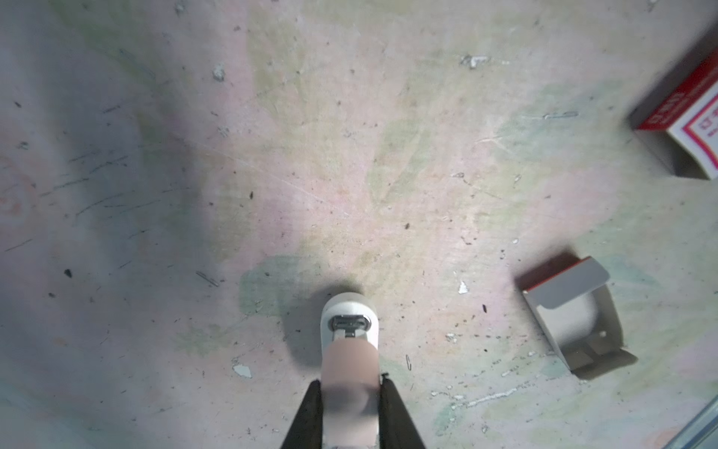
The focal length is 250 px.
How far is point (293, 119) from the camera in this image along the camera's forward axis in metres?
0.10

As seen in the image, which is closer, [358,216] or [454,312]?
[358,216]

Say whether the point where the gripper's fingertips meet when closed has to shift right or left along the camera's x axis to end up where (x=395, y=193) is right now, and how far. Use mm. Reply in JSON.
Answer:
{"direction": "right", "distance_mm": 21}

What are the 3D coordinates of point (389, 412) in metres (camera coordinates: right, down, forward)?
(0.012, 0.046, 0.075)

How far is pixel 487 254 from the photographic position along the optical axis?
12.1 cm

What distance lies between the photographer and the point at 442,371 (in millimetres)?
156

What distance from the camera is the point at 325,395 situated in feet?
0.28

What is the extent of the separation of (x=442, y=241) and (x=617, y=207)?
75 millimetres

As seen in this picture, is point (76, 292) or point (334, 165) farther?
point (76, 292)

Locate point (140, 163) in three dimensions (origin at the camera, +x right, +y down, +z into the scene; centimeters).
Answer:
(-8.6, -3.2, 10.4)

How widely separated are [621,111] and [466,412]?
6.85 inches

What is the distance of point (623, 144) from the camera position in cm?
9.9

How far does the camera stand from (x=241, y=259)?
0.12 m

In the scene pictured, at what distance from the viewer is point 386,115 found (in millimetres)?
96

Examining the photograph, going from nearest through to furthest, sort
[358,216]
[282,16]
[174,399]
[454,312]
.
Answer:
[282,16]
[358,216]
[454,312]
[174,399]

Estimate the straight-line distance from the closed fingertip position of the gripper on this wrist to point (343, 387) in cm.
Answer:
1.1

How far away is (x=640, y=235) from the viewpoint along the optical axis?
0.379 ft

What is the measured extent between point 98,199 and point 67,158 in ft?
0.06

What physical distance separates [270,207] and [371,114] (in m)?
0.06

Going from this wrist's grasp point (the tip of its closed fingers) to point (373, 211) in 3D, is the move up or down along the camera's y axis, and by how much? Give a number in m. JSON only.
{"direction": "up", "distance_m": 0.065}

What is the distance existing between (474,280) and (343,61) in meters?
0.11

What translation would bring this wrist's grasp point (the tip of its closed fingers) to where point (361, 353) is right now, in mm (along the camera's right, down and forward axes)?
(5, -13, 1)

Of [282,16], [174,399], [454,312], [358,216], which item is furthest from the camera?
[174,399]

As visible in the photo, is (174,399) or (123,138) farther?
(174,399)

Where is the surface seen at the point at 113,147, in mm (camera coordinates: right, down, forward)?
(-95, -37, 101)

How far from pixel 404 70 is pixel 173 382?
0.21m

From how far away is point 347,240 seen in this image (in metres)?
0.12
